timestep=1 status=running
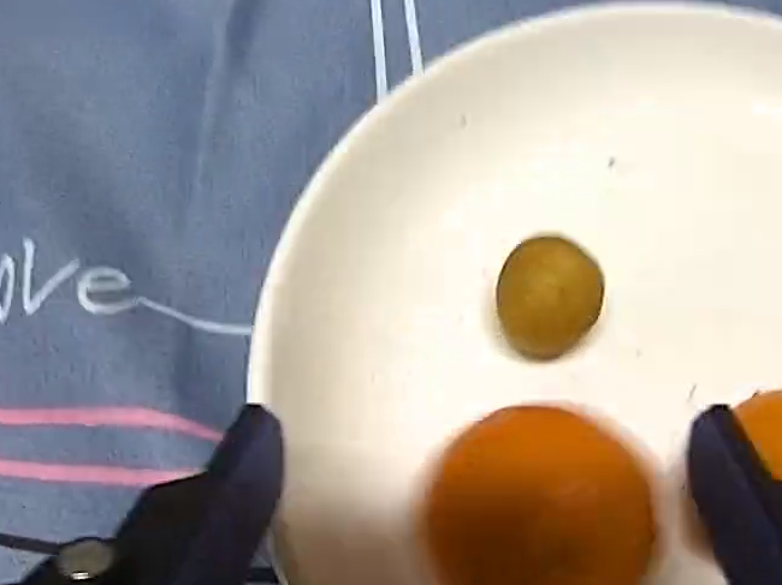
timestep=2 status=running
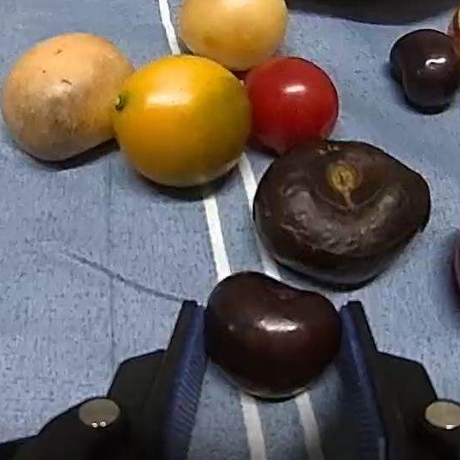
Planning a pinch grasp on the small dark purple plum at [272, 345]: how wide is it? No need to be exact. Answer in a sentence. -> Edge to edge, the small dark purple plum at [272, 345] spans 30 millimetres.
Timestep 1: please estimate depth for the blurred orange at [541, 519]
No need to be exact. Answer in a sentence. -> The depth of the blurred orange at [541, 519] is 121 millimetres.
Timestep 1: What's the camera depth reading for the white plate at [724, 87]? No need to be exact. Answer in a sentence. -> The distance from the camera to the white plate at [724, 87] is 233 millimetres.
